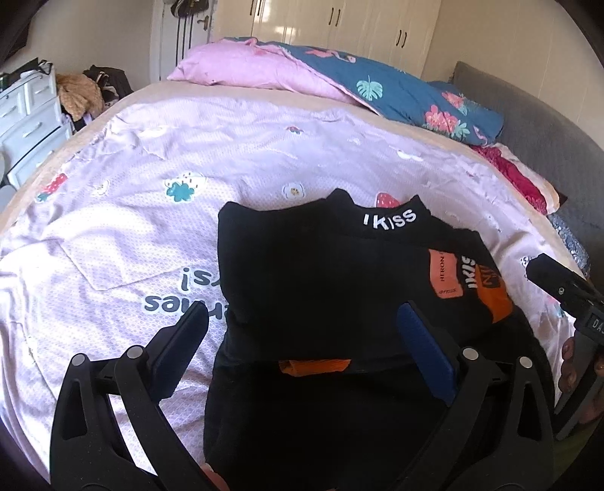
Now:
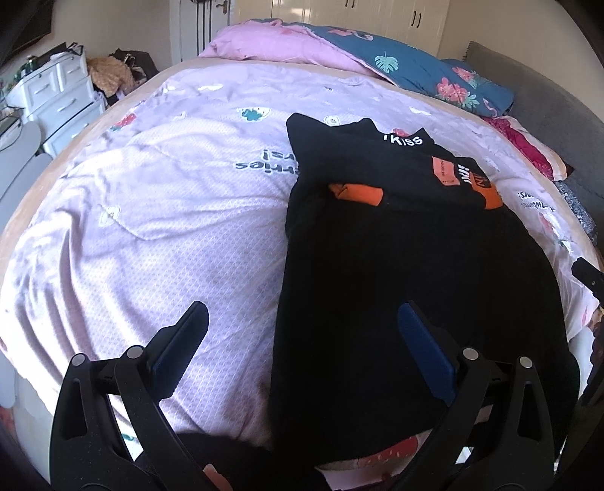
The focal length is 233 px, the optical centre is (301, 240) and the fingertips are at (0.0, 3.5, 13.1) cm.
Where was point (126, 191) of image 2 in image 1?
[39, 319]
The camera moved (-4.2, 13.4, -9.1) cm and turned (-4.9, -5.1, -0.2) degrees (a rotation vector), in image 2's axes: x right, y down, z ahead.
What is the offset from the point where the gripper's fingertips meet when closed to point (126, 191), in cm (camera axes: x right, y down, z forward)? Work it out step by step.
In image 1: (39, 319)
Lens distortion: too large to triangulate
Depth by eye ~ 23.0 cm
Right of the camera ~ -22.4 cm
Down from the camera ~ -6.3 cm
Offset = (right, down, depth) - fingertips = (-22.4, -6.3, 23.0) - (0.0, 3.5, 13.1) = (-22.4, -9.8, 9.9) cm
Between the fingers? no
